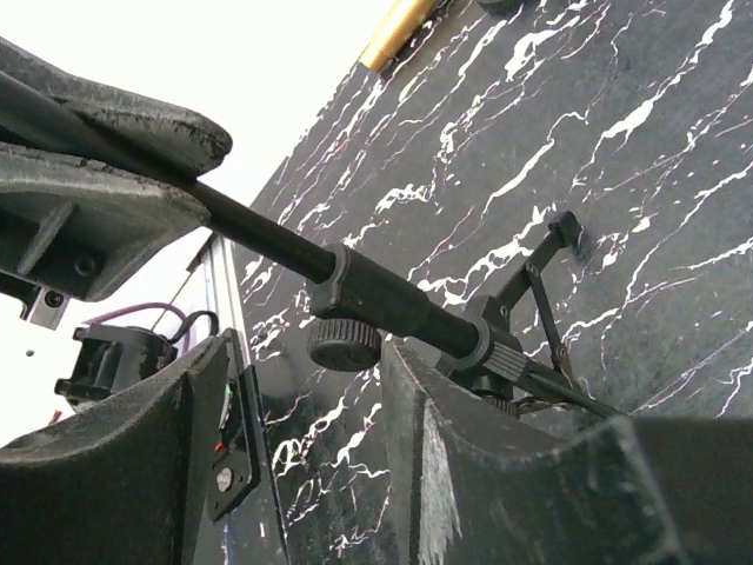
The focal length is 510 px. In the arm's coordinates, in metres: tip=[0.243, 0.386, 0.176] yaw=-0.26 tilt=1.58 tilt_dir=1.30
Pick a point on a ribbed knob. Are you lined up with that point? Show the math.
Ribbed knob: at (342, 340)
Going straight down, the gripper lands at: (322, 357)
Offset right in the picture ≈ 0.008 m
Offset up in the picture ≈ 0.002 m
Picture right, in the arm's axes = (cos(yaw), sin(yaw)) = (cos(-0.26), sin(-0.26)) = (0.966, -0.257)
Picture up, in the arm's axes = (-sin(yaw), cos(yaw)) = (0.257, 0.966)
Move = offset right · picture right + offset up · picture up = 0.008 · (0.966, -0.257) + 0.002 · (0.257, 0.966) = (0.008, 0.000) m
Target = tip + move = (0.243, 0.386) + (0.008, 0.000) = (0.251, 0.386) m
Distance to move = √(0.008² + 0.000²) = 0.008 m
Lined up (within 0.02 m)? 0.008 < 0.02, so yes
